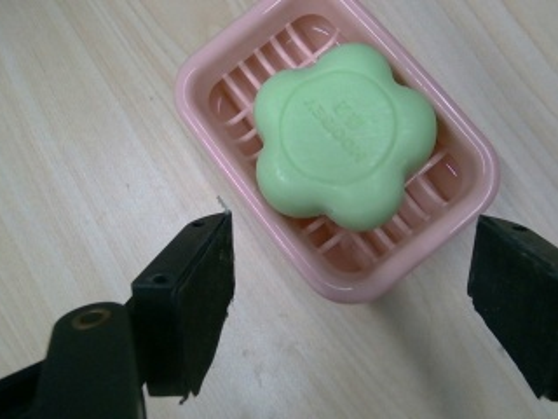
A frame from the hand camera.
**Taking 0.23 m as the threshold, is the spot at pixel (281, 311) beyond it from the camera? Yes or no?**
no

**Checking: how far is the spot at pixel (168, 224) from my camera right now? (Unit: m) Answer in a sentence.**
From the viewpoint of this photo, the spot at pixel (168, 224) is 0.189 m away.

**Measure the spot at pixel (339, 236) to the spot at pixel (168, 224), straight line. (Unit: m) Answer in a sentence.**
The spot at pixel (339, 236) and the spot at pixel (168, 224) are 0.085 m apart.

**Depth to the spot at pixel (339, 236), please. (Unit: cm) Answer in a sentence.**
In camera coordinates, the spot at pixel (339, 236) has a depth of 15.5 cm.

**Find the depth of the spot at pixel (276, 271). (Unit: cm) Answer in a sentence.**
The camera sees the spot at pixel (276, 271) at a depth of 17.5 cm.

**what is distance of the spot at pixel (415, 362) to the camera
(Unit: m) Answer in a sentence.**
Along the camera's viewing axis, the spot at pixel (415, 362) is 0.157 m out.

